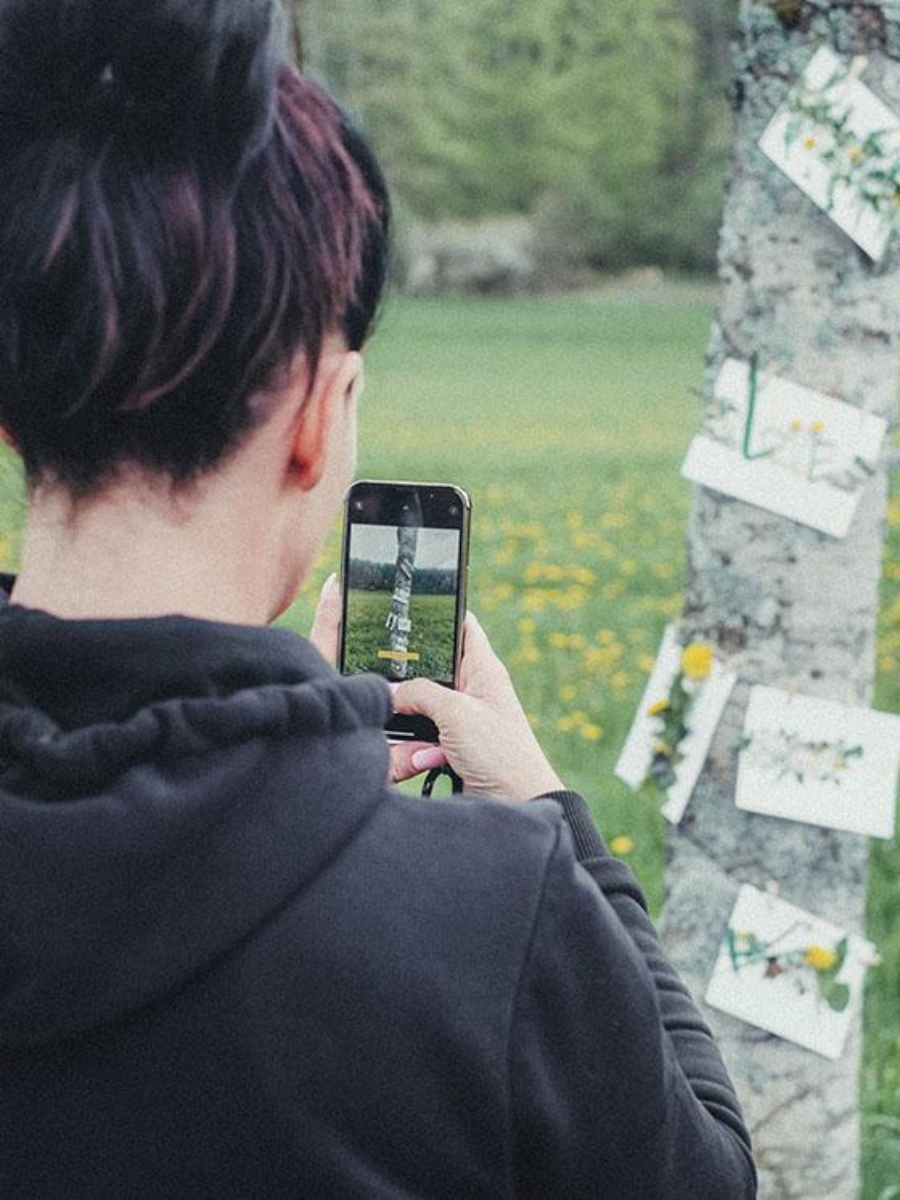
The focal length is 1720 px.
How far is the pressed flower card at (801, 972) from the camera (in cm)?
247.7
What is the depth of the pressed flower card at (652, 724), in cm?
241.8
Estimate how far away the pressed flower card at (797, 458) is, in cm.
232.0
